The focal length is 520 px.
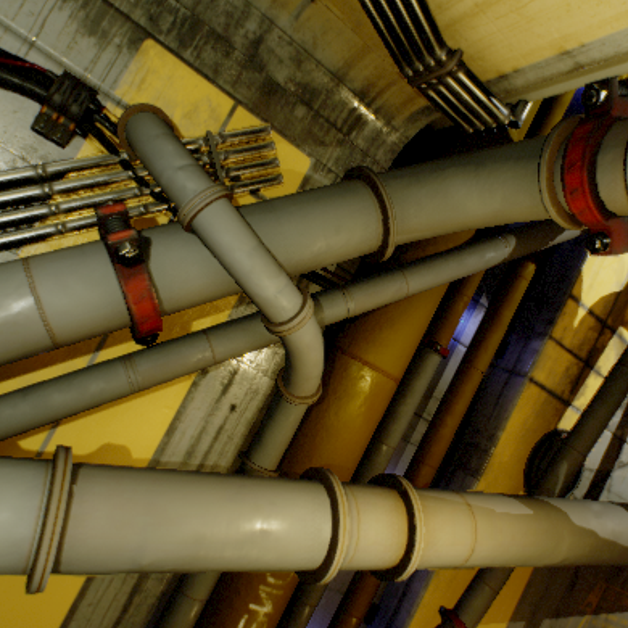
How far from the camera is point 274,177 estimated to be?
3604 mm

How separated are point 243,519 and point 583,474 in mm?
4515

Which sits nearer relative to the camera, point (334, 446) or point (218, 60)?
point (218, 60)

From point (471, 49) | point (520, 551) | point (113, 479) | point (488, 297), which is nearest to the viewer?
point (113, 479)

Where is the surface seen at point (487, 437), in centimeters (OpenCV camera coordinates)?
(173, 123, 507)

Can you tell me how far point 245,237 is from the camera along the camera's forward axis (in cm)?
272

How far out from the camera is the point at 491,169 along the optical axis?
3.15m

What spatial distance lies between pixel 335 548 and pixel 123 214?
2.07 metres

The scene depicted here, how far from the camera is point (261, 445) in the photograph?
3.66 meters

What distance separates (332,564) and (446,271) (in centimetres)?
224

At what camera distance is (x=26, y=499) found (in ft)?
7.27

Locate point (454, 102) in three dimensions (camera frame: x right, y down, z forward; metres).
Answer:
(0.91, -1.36, 3.33)

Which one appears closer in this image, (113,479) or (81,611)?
(113,479)

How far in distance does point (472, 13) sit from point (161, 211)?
2.12m

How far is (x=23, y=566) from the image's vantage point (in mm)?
2214

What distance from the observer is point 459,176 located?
324 cm

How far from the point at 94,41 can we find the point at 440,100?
2.17 metres

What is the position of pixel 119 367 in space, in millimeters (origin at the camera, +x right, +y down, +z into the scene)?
(-1144, 322, 3065)

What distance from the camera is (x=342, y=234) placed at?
3.15 meters

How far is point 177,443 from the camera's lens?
365 cm

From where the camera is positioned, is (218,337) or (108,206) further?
(218,337)

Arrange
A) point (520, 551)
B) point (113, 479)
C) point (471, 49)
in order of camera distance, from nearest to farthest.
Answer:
point (113, 479)
point (471, 49)
point (520, 551)

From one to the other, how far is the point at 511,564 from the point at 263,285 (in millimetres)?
2649
